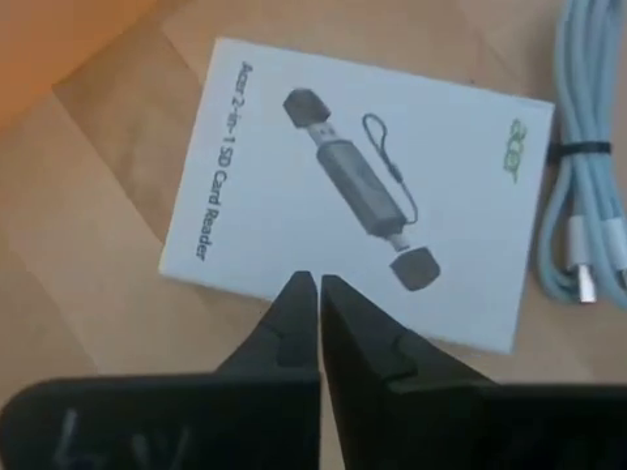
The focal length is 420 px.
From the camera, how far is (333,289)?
9.7 centimetres

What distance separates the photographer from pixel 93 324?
0.477 feet

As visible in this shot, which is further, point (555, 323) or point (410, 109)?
point (555, 323)

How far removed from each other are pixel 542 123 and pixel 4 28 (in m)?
0.163

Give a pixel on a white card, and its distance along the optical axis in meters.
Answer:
[354, 189], 0.130 meters

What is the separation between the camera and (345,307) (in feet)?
0.285

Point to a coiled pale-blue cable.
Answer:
(589, 144)

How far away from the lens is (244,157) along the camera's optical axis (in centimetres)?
13.1

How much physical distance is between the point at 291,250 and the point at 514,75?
10.5 cm

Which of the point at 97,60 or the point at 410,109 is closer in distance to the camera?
the point at 410,109

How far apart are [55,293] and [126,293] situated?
1.02 inches

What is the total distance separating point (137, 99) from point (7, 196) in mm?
60

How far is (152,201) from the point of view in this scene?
150mm

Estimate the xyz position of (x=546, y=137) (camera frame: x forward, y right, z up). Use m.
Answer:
(0.130, 0.069, 0.029)

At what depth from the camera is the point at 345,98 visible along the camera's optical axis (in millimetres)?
132

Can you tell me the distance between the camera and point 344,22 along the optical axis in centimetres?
15.9

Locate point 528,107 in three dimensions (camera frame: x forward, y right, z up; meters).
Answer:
(0.131, 0.064, 0.038)

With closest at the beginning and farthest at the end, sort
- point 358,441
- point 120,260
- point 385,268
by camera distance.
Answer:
point 358,441
point 385,268
point 120,260

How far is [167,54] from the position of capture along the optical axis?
15.6 centimetres
